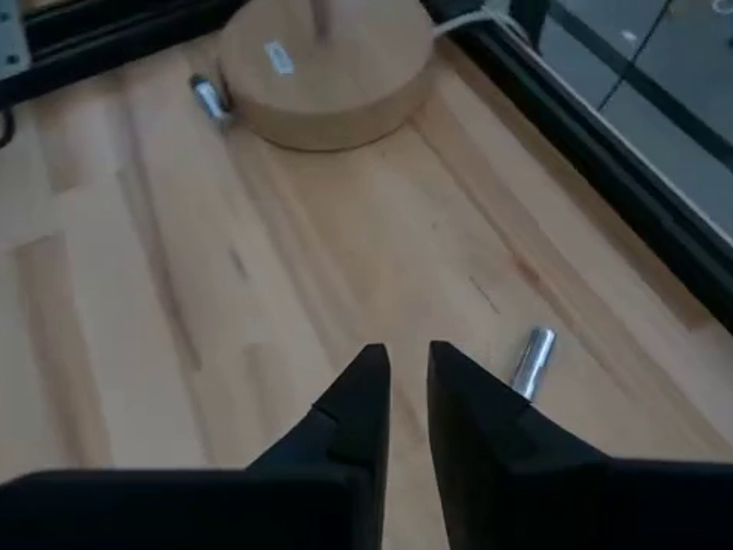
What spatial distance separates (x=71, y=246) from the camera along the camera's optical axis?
28.7 cm

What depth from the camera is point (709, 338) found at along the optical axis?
0.24 m

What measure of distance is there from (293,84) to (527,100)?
0.15m

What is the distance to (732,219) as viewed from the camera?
1.26 m

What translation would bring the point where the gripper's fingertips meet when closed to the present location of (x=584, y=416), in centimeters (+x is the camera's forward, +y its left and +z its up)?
(12.0, -9.3, -4.5)

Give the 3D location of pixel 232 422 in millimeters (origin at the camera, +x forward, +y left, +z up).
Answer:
(234, 64, -70)

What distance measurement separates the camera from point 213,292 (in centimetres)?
26.9

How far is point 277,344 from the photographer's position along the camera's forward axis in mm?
252

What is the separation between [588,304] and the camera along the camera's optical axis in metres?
0.26

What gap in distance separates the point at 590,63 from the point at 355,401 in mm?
1765

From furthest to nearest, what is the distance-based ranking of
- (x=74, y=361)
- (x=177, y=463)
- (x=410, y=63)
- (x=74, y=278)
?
(x=410, y=63), (x=74, y=278), (x=74, y=361), (x=177, y=463)

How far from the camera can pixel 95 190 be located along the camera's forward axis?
307 millimetres

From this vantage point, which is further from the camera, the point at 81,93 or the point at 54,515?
the point at 81,93

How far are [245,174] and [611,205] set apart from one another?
216 mm

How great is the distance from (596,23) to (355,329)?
179.3 cm

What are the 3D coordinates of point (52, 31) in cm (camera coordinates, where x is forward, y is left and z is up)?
(36.4, 23.8, 18.5)

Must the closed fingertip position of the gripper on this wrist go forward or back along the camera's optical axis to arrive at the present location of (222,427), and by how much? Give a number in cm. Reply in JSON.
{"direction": "forward", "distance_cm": 12.4}

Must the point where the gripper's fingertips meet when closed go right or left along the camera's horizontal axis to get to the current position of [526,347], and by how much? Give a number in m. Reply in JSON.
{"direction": "right", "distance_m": 0.070}

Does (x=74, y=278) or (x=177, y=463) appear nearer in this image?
(x=177, y=463)

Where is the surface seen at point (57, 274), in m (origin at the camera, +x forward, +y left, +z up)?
(0.278, 0.179, 0.000)

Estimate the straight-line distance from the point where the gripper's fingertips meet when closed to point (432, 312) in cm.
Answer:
15.1

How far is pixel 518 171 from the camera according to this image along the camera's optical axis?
0.30m

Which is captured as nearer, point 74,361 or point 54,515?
point 54,515

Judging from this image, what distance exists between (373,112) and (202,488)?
28.5 cm

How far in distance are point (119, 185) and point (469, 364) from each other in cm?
28.8

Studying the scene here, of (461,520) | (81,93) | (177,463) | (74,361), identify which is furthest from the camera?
(81,93)

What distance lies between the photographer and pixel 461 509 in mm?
78
